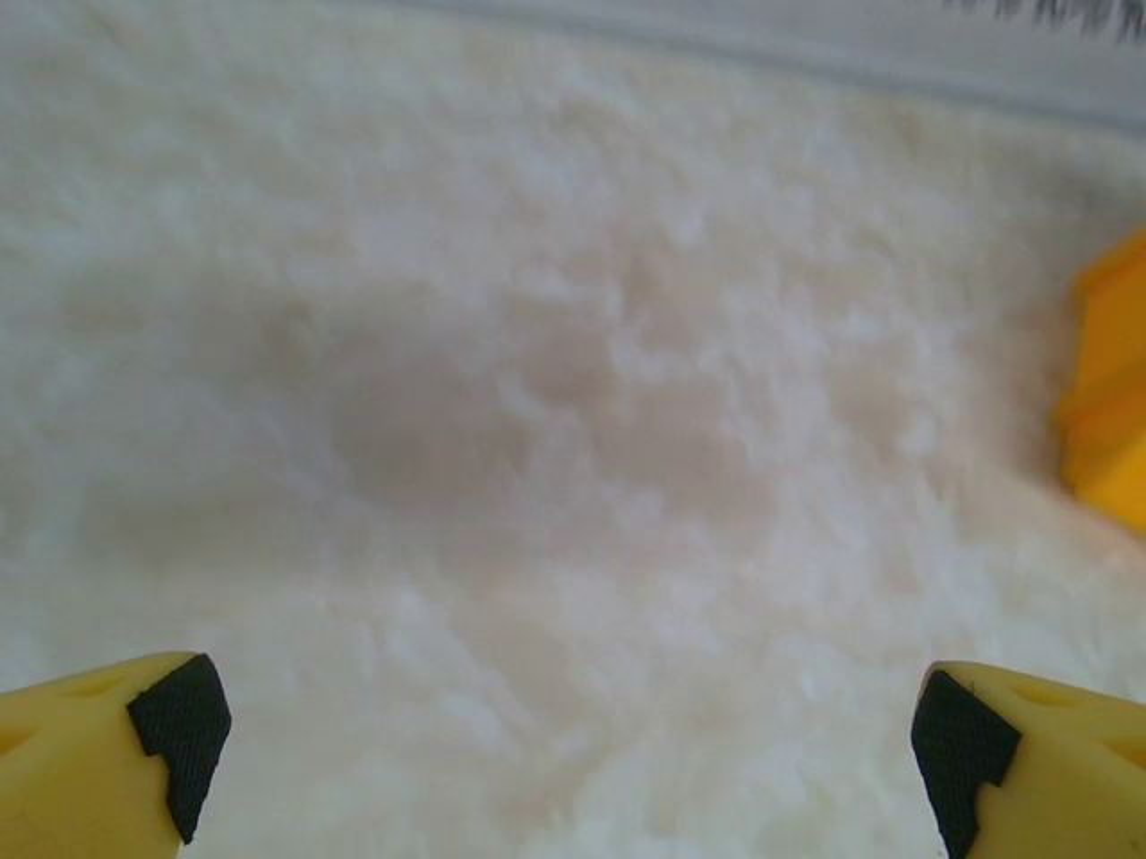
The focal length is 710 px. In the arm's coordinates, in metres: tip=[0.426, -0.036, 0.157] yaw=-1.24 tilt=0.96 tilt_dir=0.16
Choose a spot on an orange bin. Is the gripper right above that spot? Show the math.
Orange bin: pixel (1111, 396)
Spot straight below the gripper: (455, 756)
Error right in the image ≈ 0.248 m
Error up in the image ≈ 0.135 m
Image right, in the arm's axes = (cos(yaw), sin(yaw)) = (cos(-1.24), sin(-1.24)) = (0.325, -0.946)
Image up, in the arm's axes = (-sin(yaw), cos(yaw)) = (0.946, 0.325)
Move = error right · image right + error up · image up = 0.248 · (0.325, -0.946) + 0.135 · (0.946, 0.325) = (0.208, -0.191) m
Target = tip + move = (0.426, -0.036) + (0.208, -0.191) = (0.634, -0.227) m
Distance to move = √(0.208² + (-0.191)²) = 0.282 m
Lined up (within 0.02 m)? 0.282 ≥ 0.02, so no
